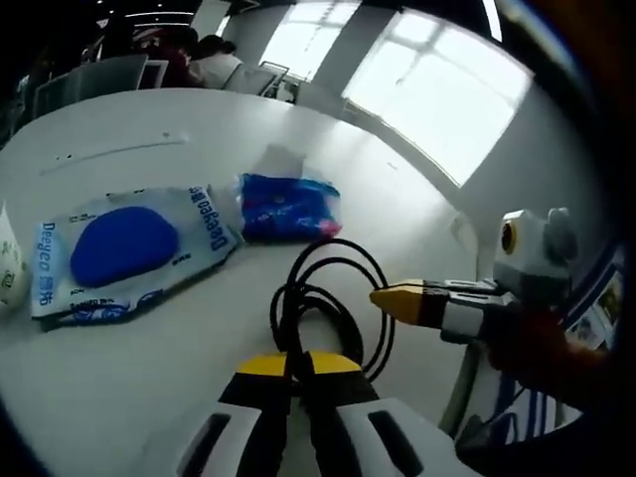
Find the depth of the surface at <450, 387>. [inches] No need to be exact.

7

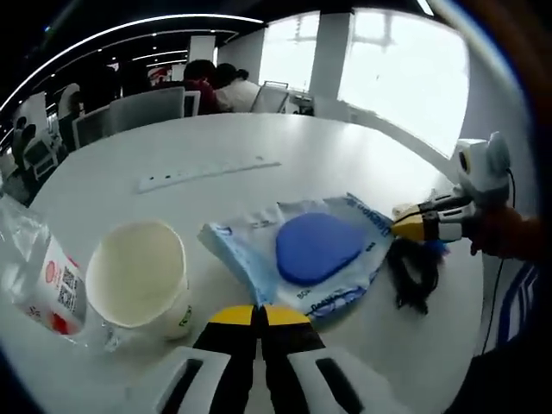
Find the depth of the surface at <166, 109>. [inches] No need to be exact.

28

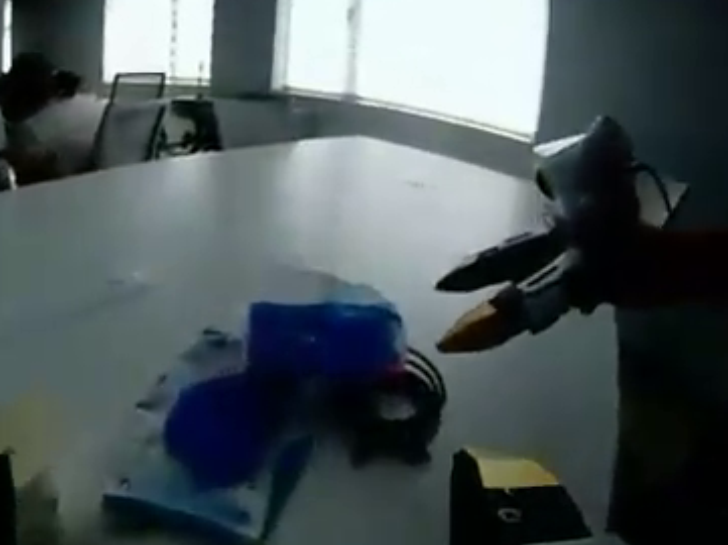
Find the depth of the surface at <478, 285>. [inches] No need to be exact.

14

